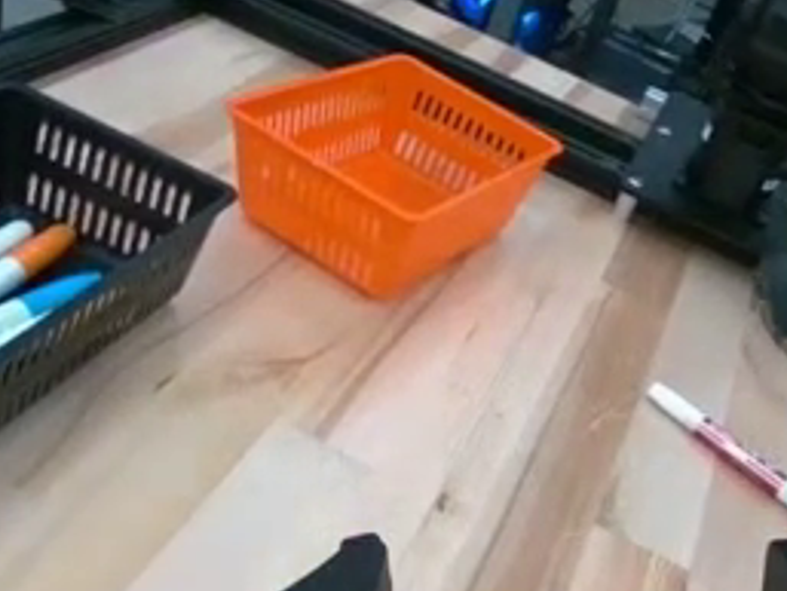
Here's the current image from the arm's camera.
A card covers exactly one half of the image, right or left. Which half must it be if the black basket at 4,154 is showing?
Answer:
right
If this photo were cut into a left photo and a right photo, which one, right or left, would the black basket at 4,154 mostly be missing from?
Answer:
right
